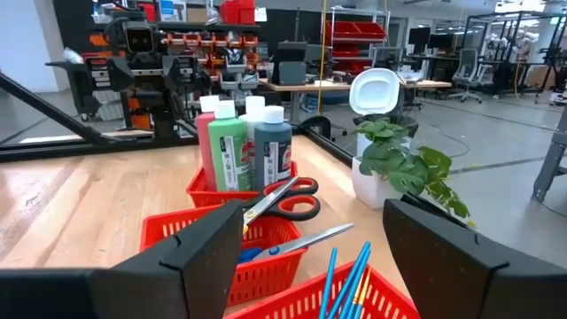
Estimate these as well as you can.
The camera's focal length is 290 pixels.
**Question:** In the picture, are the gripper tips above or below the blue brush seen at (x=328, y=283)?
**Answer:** Above.

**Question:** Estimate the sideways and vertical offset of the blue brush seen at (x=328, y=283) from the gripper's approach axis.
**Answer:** 2.4 centimeters right, 11.7 centimeters down.

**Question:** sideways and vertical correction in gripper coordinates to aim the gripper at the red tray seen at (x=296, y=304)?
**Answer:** 0.2 centimeters left, 12.9 centimeters down.

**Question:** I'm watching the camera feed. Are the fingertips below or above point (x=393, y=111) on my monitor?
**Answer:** Below.

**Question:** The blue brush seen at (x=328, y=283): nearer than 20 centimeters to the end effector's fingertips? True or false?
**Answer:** True.

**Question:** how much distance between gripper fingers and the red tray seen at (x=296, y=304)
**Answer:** 14.9 centimeters.

